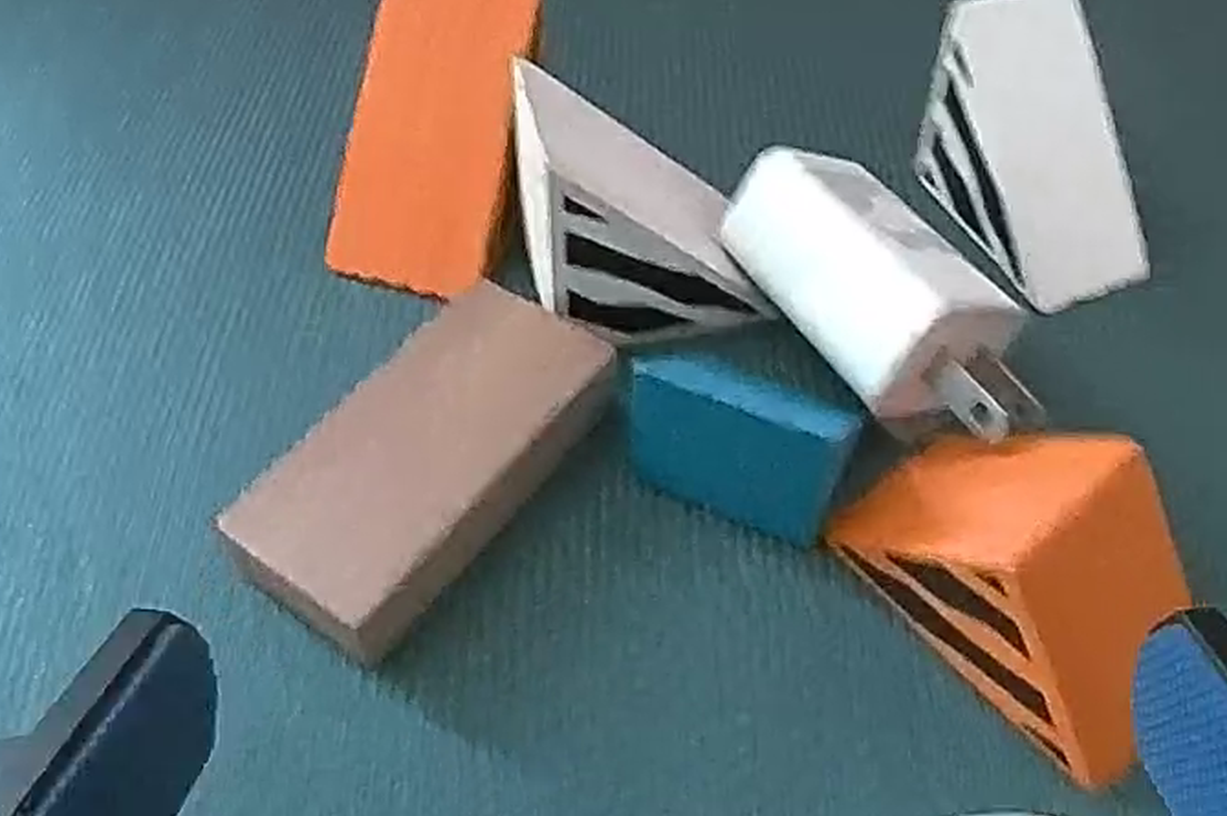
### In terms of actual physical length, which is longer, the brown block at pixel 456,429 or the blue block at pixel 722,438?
the brown block

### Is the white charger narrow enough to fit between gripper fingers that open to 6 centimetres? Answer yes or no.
yes

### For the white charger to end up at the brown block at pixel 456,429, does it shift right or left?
left

